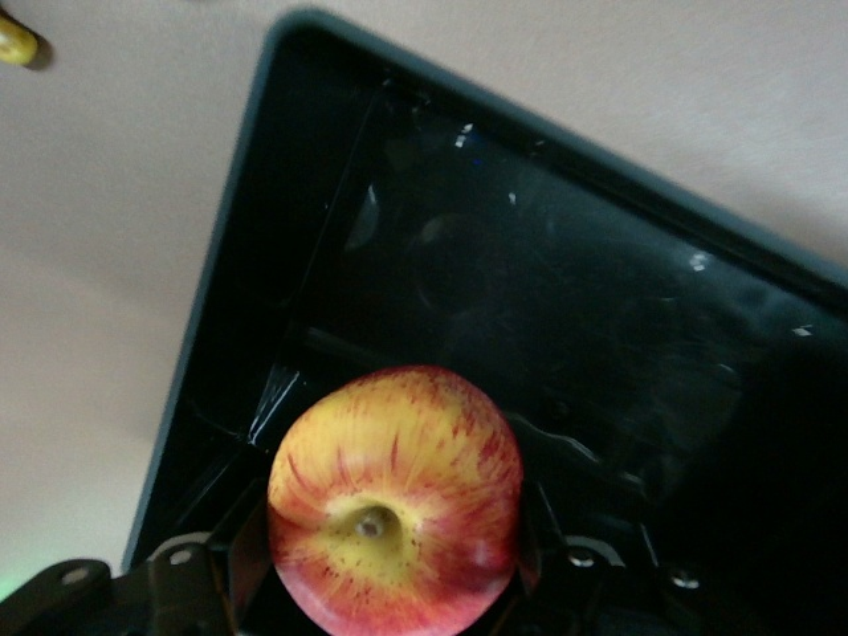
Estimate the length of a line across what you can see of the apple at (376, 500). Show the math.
True span: about 6.4 cm
Endpoints: (269, 500), (518, 500)
Apparent span = 518 - 269 = 249 px
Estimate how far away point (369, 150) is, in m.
0.23
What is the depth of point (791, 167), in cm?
21.4
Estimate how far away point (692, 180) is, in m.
0.22
